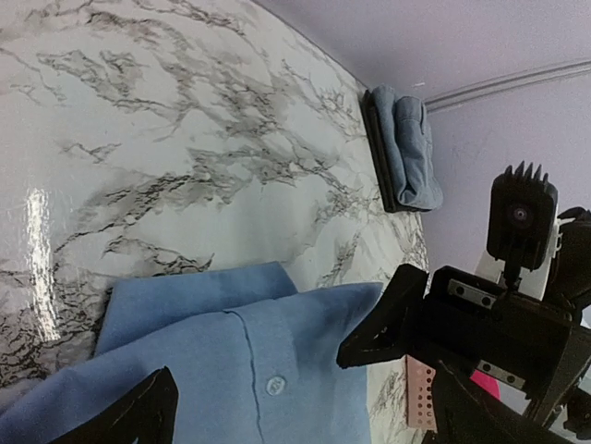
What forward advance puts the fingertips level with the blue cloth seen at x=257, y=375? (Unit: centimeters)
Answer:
Around 4.0 centimeters forward.
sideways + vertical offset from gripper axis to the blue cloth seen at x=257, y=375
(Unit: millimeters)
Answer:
The gripper should go 24 millimeters to the left and 43 millimeters down.
